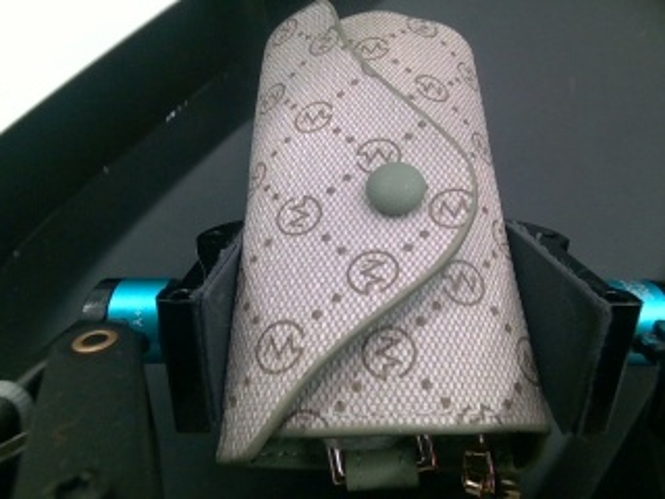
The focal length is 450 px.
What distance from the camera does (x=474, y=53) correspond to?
0.482 feet

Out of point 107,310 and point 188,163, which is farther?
point 188,163

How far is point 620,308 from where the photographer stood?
6.3 centimetres

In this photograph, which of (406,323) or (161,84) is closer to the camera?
(406,323)

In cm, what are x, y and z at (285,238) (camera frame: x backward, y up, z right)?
(-7.4, 0.2, -0.8)

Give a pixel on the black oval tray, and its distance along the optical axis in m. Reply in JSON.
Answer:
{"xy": [626, 125], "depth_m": 0.134}

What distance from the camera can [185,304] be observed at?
0.220ft

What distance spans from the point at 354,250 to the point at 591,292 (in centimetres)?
3.6

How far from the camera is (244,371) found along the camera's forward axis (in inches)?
2.79

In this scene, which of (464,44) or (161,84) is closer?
(464,44)

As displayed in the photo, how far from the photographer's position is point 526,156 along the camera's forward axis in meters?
0.13

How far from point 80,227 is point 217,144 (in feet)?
0.15

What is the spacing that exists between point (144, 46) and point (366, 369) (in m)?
0.10

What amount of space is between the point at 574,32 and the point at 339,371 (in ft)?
0.48

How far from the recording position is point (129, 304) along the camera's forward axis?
3.07 inches

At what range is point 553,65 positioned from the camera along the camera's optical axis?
0.472 feet

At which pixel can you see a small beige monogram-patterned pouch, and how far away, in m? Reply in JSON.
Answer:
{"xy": [375, 258], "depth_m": 0.070}

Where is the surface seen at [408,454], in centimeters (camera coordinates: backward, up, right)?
(-7.2, -3.3, 1.2)

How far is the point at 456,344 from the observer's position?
0.229 ft
